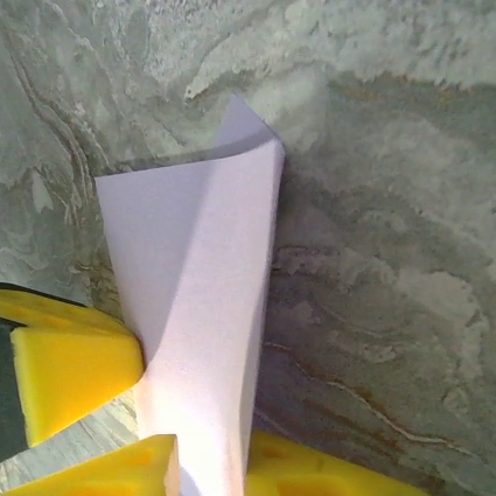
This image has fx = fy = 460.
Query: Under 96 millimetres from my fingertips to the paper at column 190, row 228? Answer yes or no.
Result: Yes
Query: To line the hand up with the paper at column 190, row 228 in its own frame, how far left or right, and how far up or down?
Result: 4 millimetres left; 35 millimetres up
